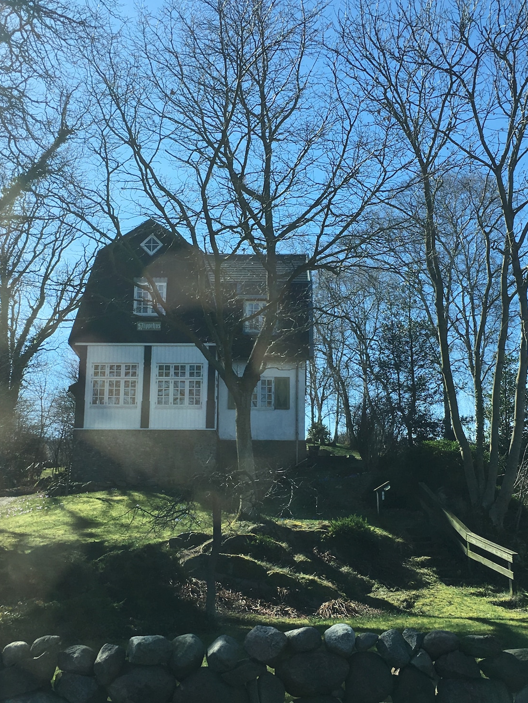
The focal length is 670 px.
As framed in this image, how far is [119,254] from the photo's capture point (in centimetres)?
2451

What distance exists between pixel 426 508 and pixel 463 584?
13.4 ft

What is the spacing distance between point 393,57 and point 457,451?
10963 mm

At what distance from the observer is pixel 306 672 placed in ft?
17.2

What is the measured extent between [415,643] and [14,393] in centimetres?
2234

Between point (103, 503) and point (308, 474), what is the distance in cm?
766

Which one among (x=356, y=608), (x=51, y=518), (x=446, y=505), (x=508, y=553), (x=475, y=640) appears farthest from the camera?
(x=446, y=505)

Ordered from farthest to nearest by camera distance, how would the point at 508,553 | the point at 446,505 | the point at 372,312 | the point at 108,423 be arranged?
1. the point at 372,312
2. the point at 108,423
3. the point at 446,505
4. the point at 508,553

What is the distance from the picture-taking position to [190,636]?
5.25 meters

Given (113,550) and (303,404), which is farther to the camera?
(303,404)

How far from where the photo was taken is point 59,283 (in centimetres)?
1454

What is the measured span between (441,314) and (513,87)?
219 inches

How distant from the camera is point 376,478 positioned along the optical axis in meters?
20.9

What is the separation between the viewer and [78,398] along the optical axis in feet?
80.4

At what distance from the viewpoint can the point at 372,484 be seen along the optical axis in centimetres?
2089

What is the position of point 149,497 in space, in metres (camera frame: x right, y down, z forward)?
(-3.25, 4.13, 18.81)

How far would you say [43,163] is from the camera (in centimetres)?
1325

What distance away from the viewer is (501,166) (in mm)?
15692

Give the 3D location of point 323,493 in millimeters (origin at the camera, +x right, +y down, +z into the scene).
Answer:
(1865, 4446, 20713)

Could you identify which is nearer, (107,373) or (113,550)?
(113,550)

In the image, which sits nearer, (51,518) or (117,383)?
(51,518)

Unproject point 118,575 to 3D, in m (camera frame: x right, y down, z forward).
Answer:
(-1.78, 2.74, 8.11)

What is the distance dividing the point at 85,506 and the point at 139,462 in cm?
615
